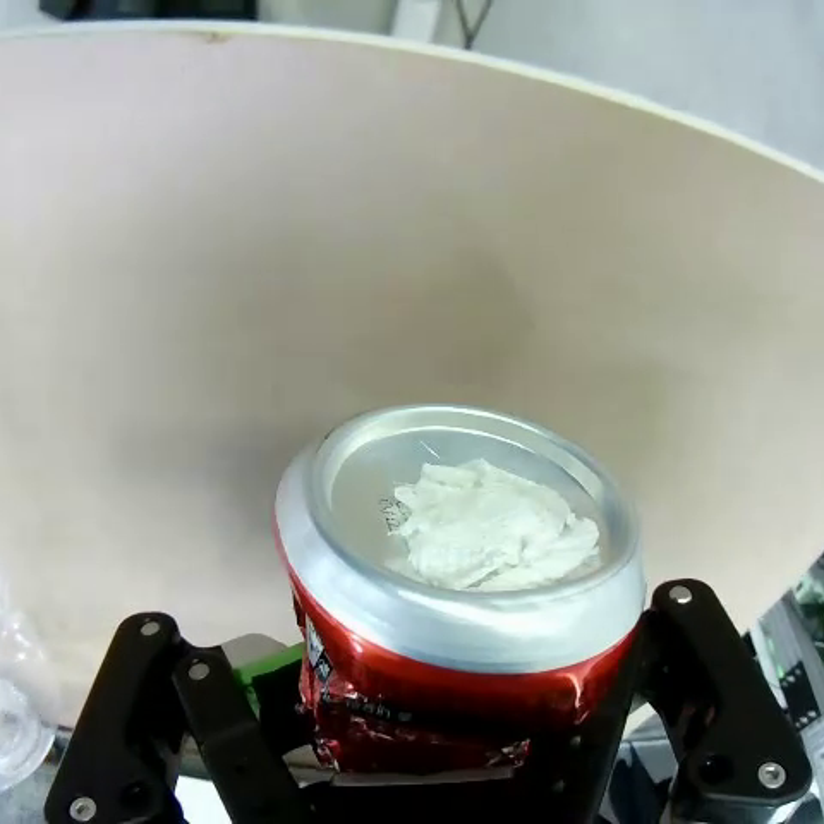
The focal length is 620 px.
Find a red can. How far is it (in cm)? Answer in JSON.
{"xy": [426, 678], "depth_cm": 8.2}
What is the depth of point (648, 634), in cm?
10.7
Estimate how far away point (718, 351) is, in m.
0.125
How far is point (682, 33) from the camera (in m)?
0.758
